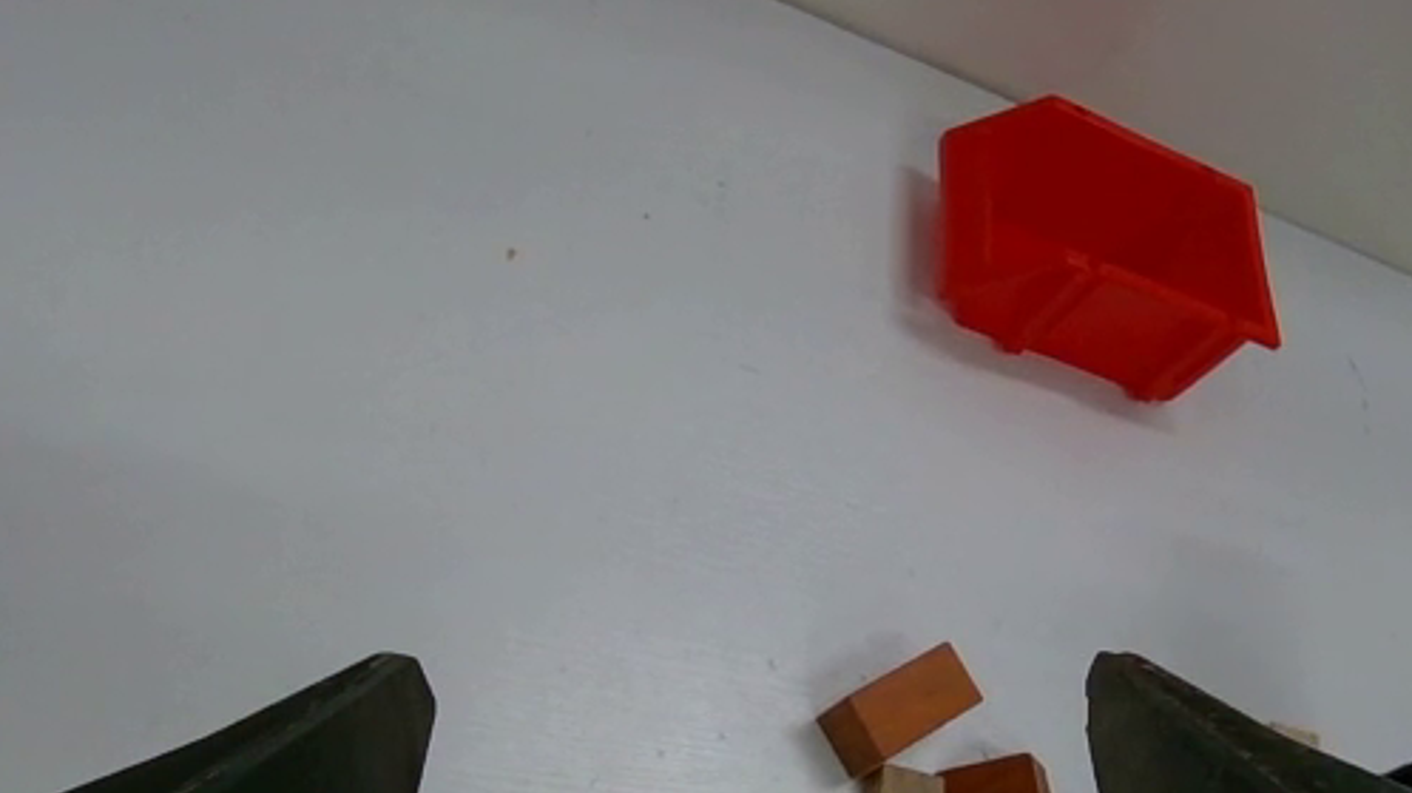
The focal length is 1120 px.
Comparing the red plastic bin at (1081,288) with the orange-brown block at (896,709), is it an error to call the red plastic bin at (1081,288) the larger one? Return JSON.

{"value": "no"}

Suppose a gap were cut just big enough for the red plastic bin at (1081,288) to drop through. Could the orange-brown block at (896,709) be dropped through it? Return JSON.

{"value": "yes"}

